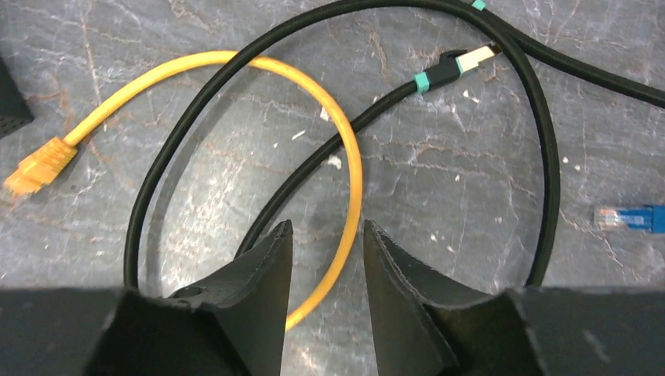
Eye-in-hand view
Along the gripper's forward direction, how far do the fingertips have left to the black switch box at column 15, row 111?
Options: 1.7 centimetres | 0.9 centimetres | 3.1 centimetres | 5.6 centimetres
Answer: 5.6 centimetres
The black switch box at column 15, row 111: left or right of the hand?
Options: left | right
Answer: left
